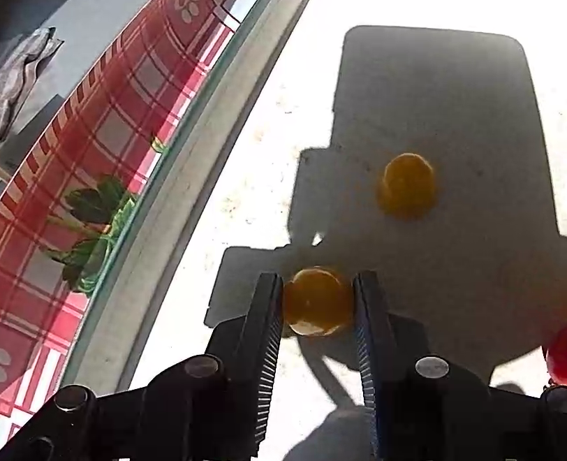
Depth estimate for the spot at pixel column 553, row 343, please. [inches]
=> Depth: 4.4 in.
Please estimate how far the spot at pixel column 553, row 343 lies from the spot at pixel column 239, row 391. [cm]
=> Roughly 9.6 cm in a straight line.
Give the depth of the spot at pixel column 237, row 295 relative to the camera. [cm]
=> The spot at pixel column 237, row 295 sits about 13.5 cm away.
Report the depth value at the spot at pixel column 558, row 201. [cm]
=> 14.2 cm from the camera.
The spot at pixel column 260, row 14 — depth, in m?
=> Close to 0.148 m.
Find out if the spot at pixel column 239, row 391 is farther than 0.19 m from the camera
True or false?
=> False.
